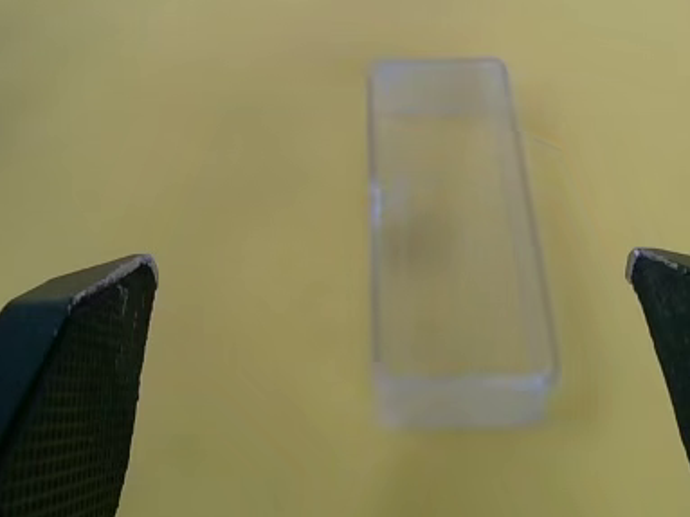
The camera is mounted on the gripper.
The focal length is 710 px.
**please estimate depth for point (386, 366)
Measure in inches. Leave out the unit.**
6.1

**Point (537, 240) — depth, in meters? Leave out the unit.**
0.173

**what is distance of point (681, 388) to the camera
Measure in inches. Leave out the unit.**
3.6

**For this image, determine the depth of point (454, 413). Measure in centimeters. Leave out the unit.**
14.9

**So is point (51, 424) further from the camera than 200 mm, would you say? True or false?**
false

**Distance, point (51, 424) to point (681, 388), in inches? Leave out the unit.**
2.9

